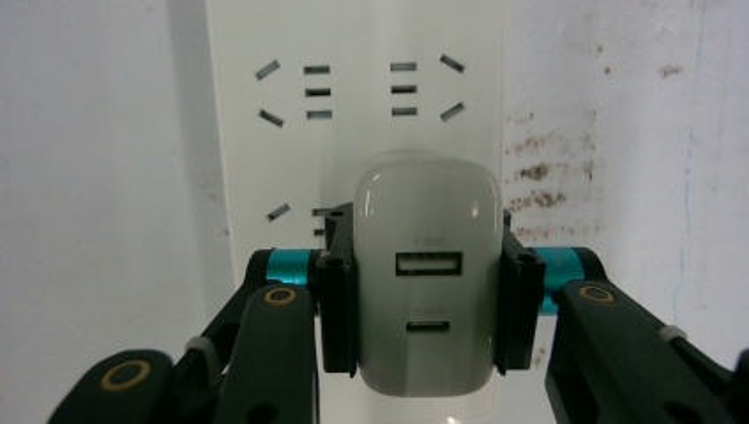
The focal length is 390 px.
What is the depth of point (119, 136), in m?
0.14
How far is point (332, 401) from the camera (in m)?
0.11
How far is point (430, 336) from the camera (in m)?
0.09
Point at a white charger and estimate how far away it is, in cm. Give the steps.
Pixel: (428, 218)
Opposite edges: (427, 156), (427, 394)
Apparent size = 394 - 156 = 238 px
Physical size ≈ 5.4 cm
Depth = focal length × physical size / apparent size = 390 × 5.4 / 238 = 8.8 cm
